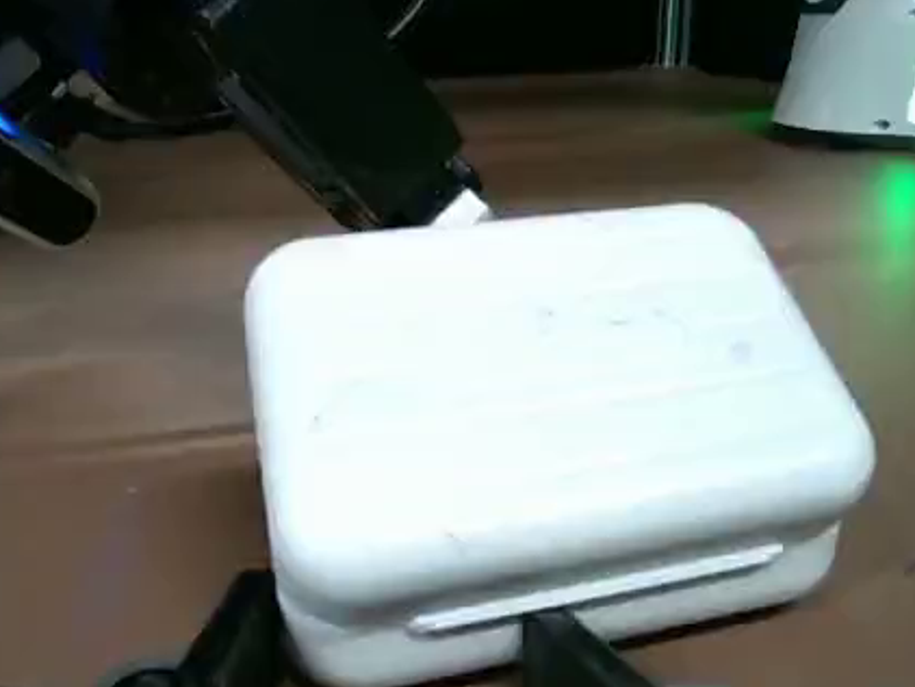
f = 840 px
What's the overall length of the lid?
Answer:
The longest measurement of the lid is around 4.2 in.
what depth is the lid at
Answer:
The camera is separated from the lid by 5.8 in.
